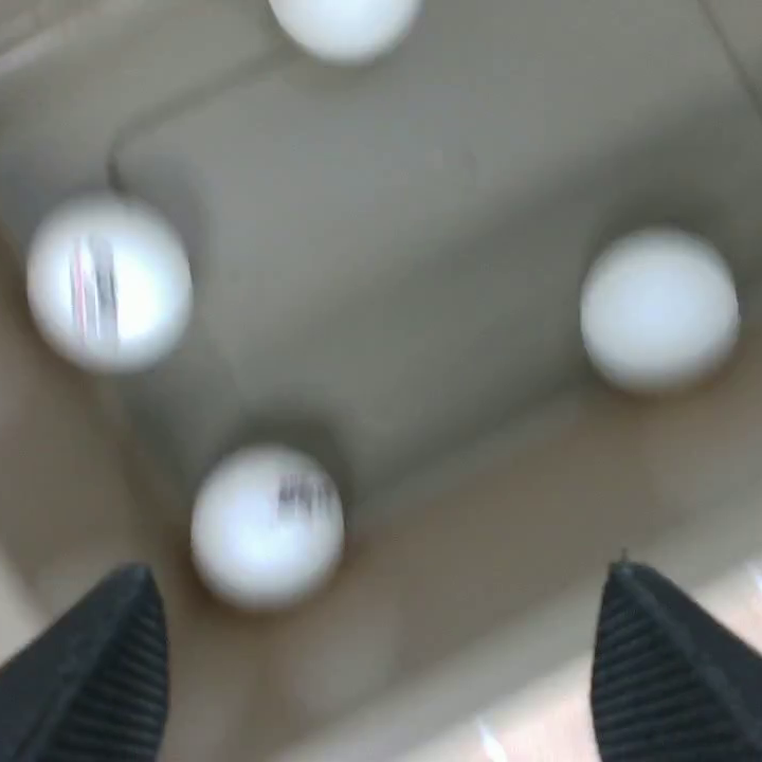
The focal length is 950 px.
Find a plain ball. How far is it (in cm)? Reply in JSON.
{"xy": [660, 300], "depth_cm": 24.8}
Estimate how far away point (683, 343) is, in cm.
25.0
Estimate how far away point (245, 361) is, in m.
0.268
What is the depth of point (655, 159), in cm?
27.7
